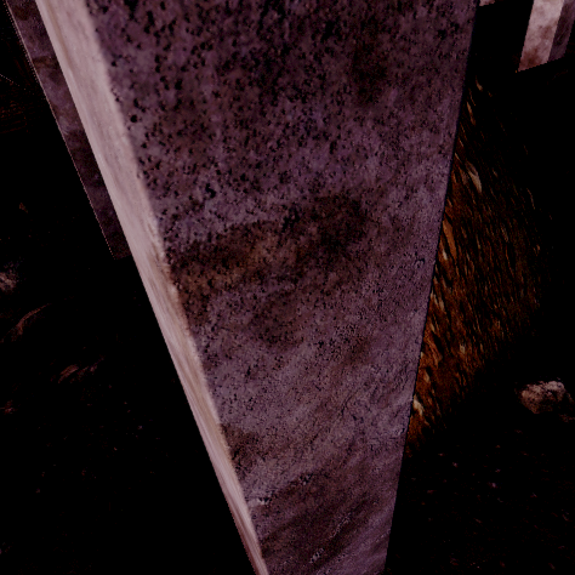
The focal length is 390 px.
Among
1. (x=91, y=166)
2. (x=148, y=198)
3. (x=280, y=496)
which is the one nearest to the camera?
(x=148, y=198)

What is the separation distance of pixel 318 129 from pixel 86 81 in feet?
1.14

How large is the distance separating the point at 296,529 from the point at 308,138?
1.25 metres

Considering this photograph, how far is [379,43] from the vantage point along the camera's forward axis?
0.56 metres

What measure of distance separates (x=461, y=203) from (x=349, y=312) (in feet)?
8.45

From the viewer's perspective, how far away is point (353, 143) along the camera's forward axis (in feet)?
2.08

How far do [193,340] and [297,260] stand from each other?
0.76 ft

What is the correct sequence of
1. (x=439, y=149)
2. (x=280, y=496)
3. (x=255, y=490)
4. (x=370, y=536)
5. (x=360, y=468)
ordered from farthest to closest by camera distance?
(x=370, y=536) > (x=360, y=468) > (x=280, y=496) > (x=255, y=490) > (x=439, y=149)

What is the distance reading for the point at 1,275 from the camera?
592 centimetres

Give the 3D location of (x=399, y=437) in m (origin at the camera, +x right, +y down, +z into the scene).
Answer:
(0.37, 0.50, 1.39)

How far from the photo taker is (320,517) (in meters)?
1.38

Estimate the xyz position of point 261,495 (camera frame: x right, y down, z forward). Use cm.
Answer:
(-7, 56, 107)

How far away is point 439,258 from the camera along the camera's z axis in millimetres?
2919

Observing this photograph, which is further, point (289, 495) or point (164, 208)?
point (289, 495)

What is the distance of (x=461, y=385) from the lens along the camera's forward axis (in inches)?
127

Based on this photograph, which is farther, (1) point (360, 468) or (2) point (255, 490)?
(1) point (360, 468)

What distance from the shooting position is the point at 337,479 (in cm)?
129

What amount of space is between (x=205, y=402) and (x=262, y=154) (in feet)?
1.82

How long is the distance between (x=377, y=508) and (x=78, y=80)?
5.79 ft

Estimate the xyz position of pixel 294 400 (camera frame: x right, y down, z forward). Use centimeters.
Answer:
(1, 26, 93)

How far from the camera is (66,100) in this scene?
4.32 m

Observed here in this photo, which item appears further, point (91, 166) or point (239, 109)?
point (91, 166)

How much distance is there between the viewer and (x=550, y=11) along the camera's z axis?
27.6 ft
